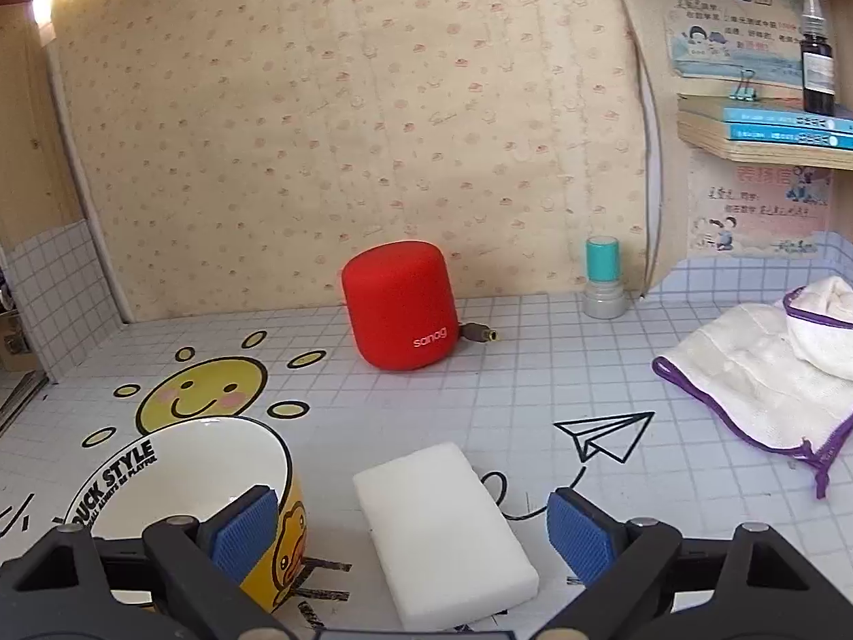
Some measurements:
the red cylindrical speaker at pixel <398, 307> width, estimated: 0.075 m.
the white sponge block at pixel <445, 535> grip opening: 0.059 m.
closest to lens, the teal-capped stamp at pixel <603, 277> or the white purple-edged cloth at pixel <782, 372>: The white purple-edged cloth.
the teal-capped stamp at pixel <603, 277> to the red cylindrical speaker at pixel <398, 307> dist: 0.169 m.
